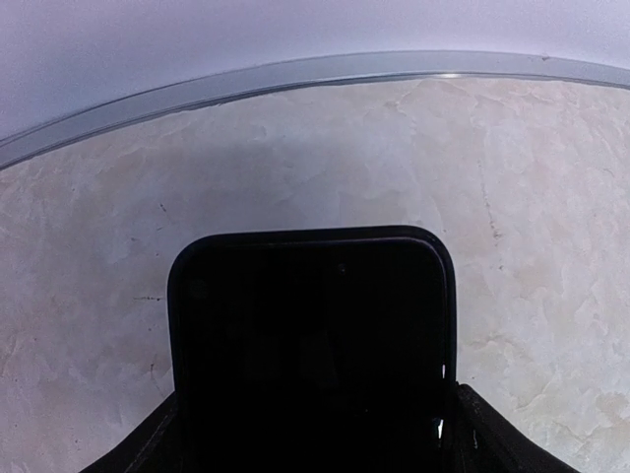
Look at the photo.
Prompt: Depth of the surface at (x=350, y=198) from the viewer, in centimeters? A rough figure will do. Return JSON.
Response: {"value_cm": 15}

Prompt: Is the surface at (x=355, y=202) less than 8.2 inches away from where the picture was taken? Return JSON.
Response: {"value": true}

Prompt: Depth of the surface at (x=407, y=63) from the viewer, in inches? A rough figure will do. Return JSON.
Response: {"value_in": 8}

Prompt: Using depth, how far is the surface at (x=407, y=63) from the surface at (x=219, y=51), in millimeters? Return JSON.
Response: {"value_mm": 115}

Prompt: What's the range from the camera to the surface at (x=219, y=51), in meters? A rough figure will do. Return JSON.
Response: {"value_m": 0.18}

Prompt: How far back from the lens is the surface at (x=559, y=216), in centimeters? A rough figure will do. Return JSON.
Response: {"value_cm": 15}

